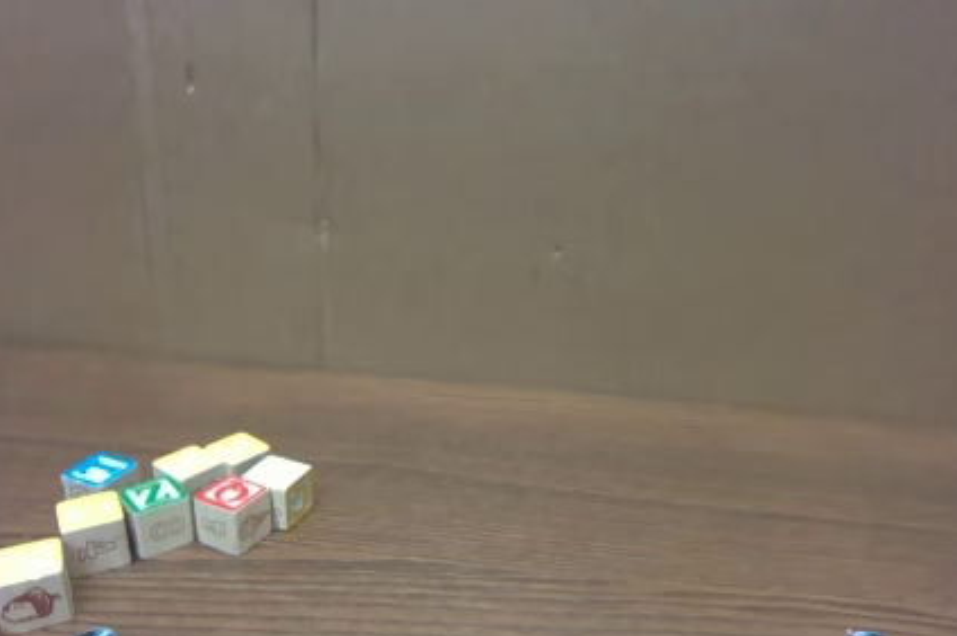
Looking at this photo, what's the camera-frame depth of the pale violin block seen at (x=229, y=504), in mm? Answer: 397 millimetres
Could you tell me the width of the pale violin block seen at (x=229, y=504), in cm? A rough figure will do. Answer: 4 centimetres
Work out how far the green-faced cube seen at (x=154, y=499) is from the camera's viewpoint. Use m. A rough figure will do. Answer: 0.40 metres
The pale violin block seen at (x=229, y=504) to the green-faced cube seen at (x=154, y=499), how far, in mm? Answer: 41 millimetres
